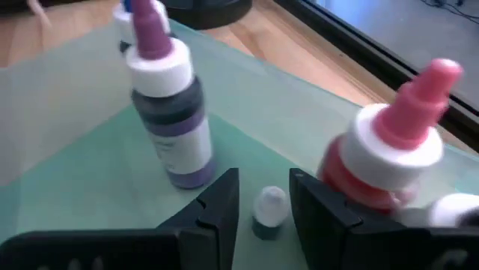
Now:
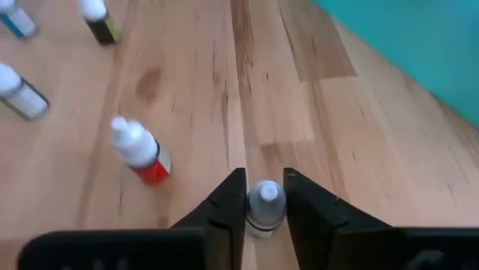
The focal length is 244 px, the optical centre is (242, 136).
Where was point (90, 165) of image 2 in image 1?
out of view
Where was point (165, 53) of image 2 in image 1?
out of view
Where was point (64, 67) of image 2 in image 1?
out of view
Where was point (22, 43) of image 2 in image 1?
out of view
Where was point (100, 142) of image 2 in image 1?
out of view
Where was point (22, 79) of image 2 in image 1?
out of view
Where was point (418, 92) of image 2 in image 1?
out of view
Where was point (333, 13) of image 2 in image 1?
out of view
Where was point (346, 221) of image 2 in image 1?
on the gripper
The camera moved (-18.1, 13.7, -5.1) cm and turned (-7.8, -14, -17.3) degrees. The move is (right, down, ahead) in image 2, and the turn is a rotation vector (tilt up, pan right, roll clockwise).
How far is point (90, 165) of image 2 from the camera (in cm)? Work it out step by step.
In image 1: out of view, so can't triangulate
Depth ≈ 14.5 cm
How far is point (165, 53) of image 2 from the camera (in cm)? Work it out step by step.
In image 1: out of view, so can't triangulate
Depth ≈ 19.5 cm
